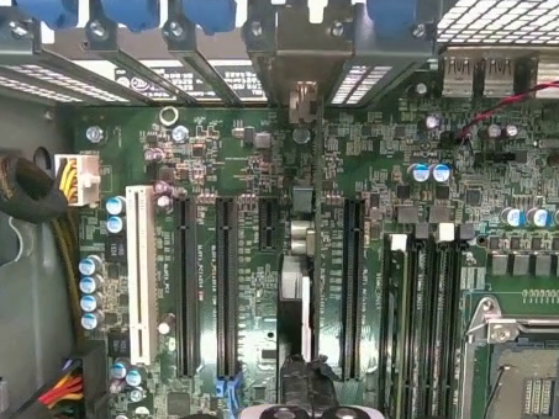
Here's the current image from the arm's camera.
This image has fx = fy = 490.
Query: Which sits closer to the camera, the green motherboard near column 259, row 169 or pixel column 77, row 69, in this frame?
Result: pixel column 77, row 69
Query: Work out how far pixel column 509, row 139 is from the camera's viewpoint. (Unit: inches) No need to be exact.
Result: 9
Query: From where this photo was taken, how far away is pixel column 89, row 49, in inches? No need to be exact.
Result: 5
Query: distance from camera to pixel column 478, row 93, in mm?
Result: 218
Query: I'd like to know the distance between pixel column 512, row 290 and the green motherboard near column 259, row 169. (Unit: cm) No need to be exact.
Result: 14
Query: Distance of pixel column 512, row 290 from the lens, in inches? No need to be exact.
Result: 9
